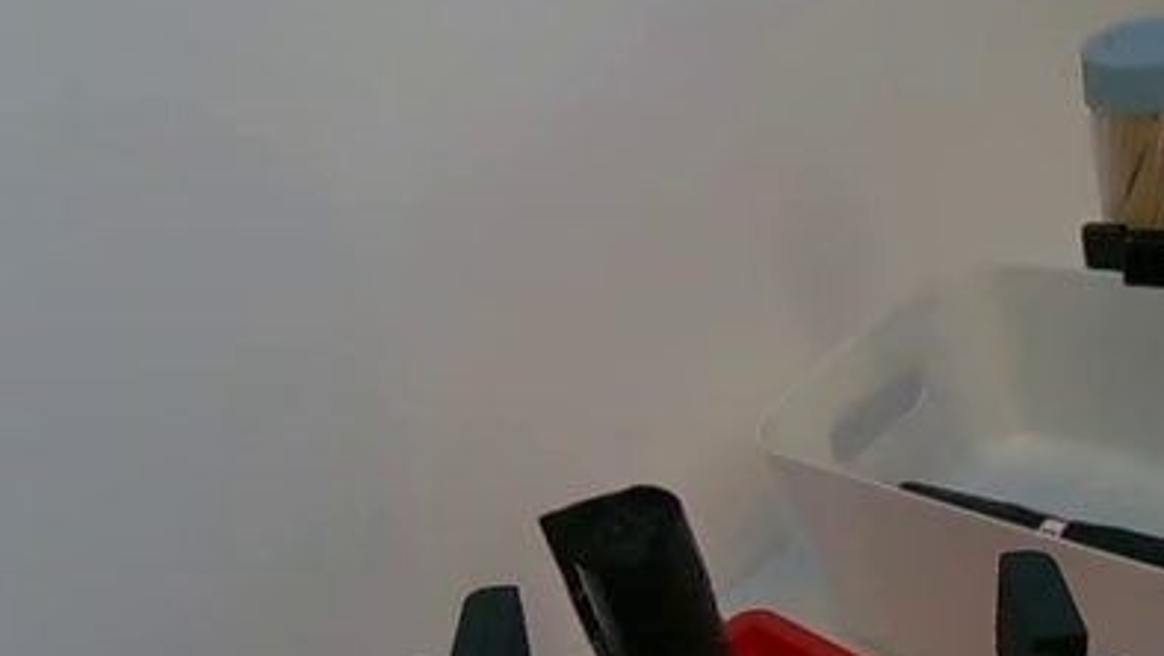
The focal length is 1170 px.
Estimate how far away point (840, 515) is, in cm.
51.6
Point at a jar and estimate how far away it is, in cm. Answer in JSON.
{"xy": [1153, 72], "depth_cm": 43.0}
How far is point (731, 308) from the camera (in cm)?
61.1
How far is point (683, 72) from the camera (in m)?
0.573
